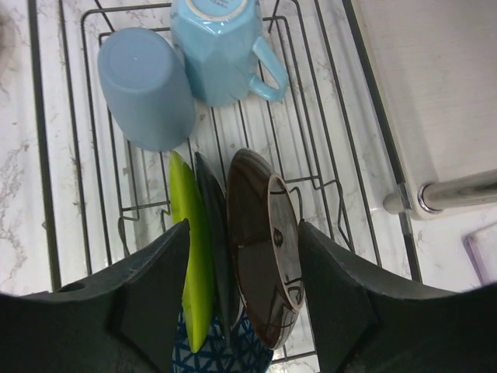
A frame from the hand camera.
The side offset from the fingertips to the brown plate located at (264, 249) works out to 1.3cm to the right.
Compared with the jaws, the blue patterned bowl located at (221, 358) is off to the left.
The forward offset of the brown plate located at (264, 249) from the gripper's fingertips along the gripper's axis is 1.8cm.
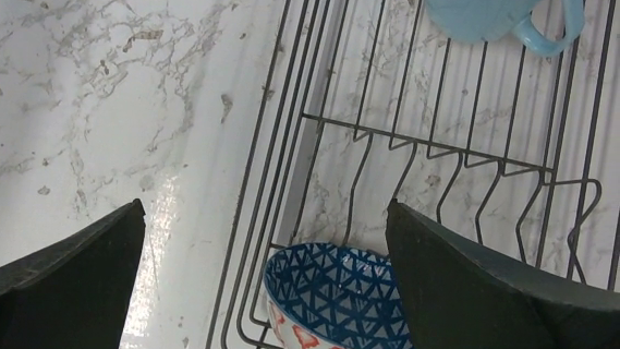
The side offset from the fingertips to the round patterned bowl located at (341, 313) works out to 5.6cm to the right.
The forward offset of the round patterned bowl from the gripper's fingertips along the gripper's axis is 3.5cm.
